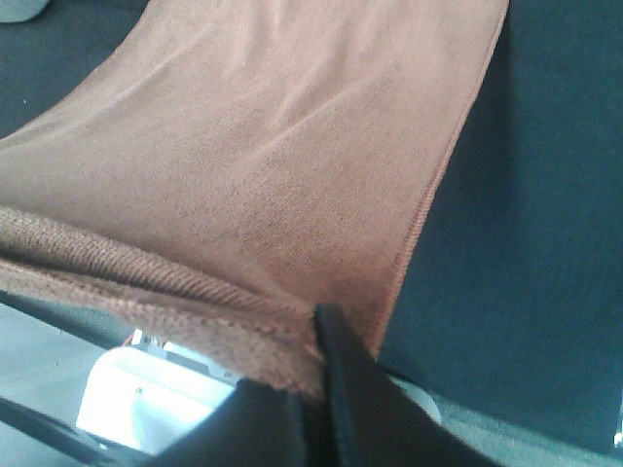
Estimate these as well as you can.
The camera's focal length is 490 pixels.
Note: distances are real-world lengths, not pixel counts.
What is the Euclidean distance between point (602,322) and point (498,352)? 2.9 inches.
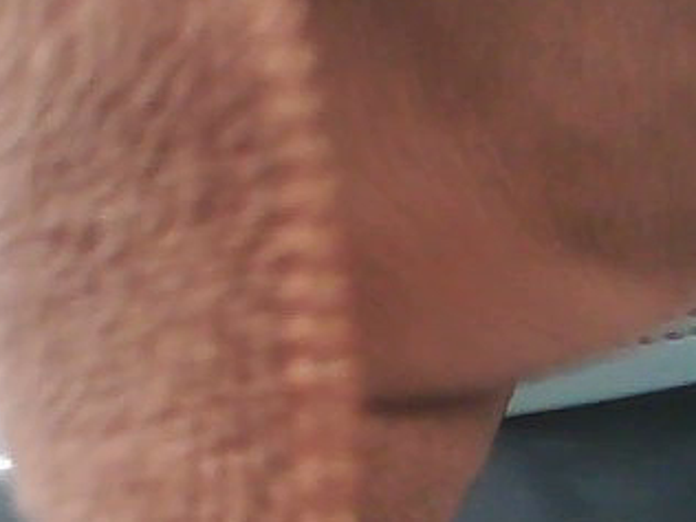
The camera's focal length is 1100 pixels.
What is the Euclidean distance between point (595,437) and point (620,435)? 0.3 inches.
